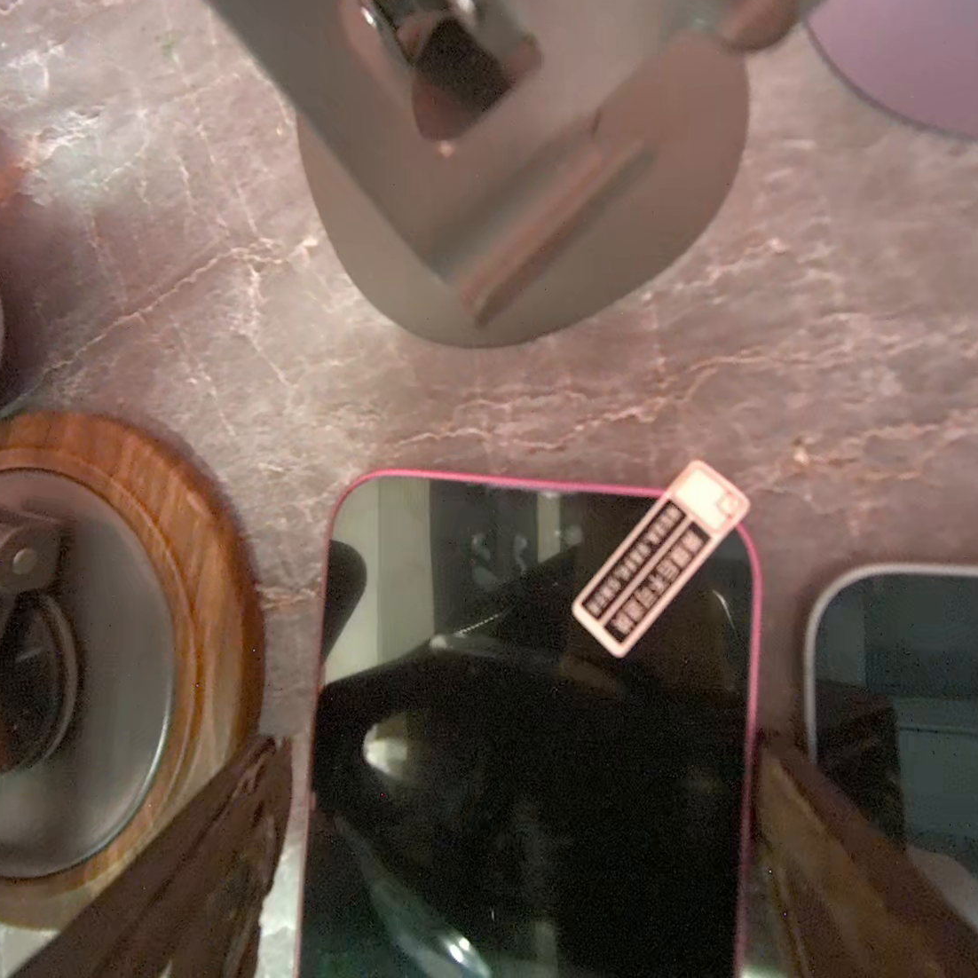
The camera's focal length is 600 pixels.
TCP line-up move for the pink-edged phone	Right 0.5 centimetres; up 0.2 centimetres.
